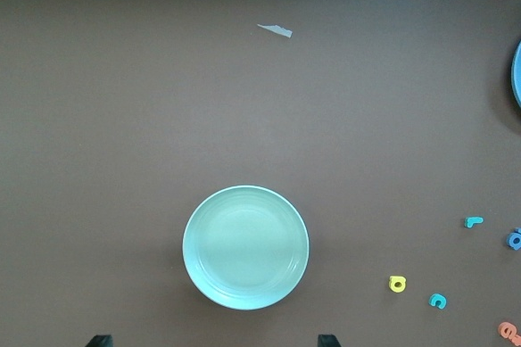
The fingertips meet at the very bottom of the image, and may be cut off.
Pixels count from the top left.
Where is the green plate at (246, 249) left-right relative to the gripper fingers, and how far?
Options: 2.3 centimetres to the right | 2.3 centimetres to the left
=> 2.3 centimetres to the right
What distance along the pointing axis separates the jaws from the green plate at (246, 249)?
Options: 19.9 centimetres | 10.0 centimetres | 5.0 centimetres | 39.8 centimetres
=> 39.8 centimetres
